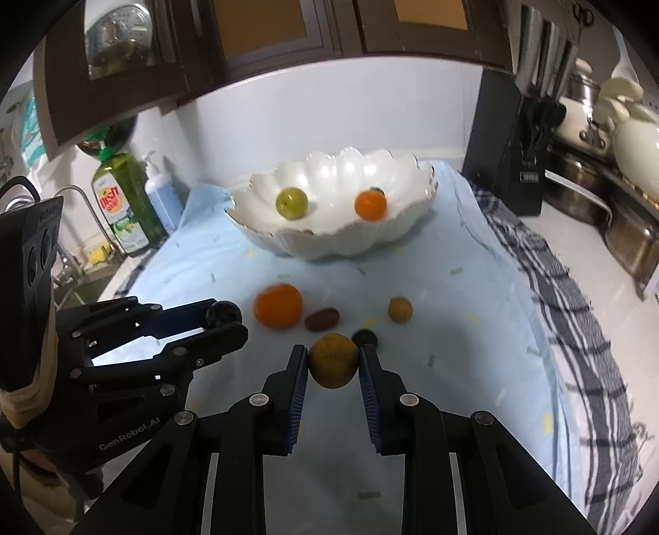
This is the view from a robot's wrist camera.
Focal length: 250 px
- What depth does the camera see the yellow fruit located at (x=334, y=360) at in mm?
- 113 millimetres.
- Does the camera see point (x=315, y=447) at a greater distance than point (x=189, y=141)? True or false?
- False.
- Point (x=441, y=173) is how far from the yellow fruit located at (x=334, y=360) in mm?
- 392 millimetres.
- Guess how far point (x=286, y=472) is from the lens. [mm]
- 135 millimetres.
